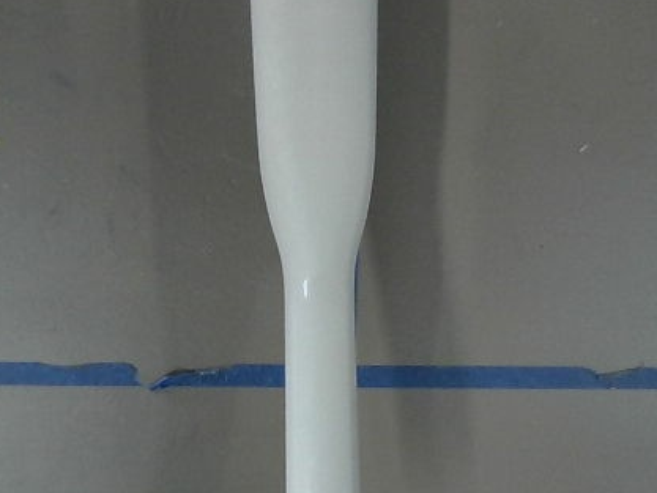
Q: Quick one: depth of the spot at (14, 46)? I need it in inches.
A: Estimated at 10.6 in.
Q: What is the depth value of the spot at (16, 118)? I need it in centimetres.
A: 27.3 cm, roughly.
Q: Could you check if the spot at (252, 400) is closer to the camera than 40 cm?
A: Yes
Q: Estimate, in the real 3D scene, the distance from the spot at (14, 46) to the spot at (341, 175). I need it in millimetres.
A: Just about 134 mm.
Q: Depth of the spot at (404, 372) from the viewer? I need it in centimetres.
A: The camera is 29.9 cm from the spot at (404, 372).
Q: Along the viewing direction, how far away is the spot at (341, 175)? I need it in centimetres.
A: 23.2 cm or so.
